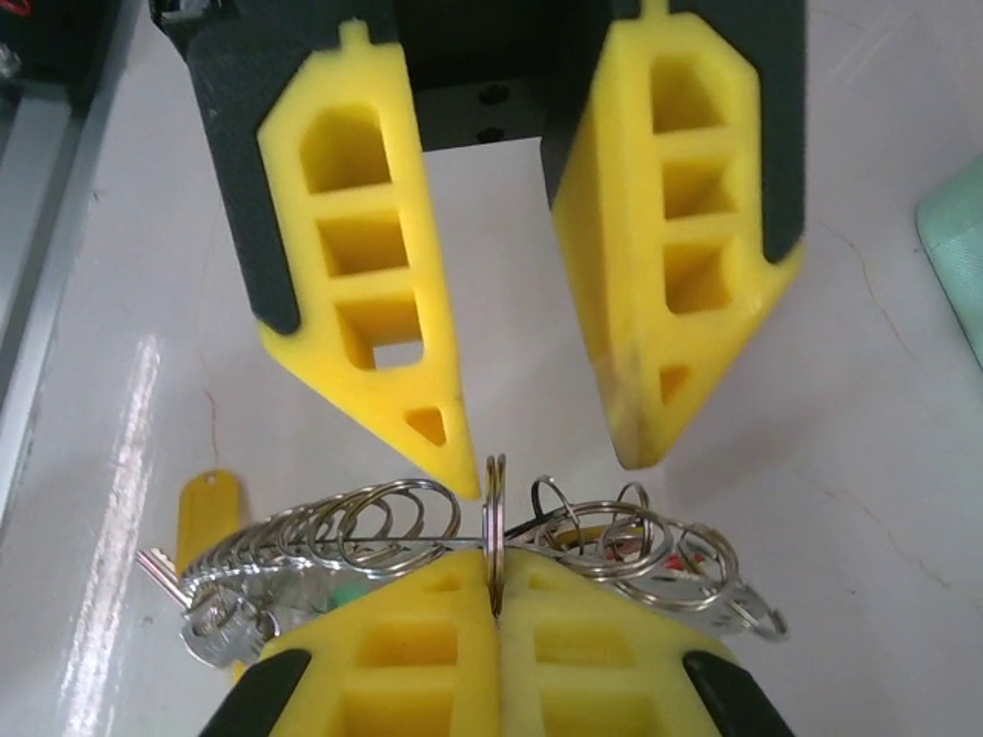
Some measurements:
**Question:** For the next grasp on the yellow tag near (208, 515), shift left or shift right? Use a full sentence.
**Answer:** With respect to the fingers, the yellow tag near (208, 515) is located on the left.

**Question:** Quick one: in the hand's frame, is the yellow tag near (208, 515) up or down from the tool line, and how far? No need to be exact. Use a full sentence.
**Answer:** The gripper's vertical error to the yellow tag near (208, 515), expressed in its own frame, is 8 cm down.

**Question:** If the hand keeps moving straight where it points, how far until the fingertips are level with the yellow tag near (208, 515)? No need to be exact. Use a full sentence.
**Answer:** Along the tool axis, the yellow tag near (208, 515) sits beyond the tool tip by 11 cm.

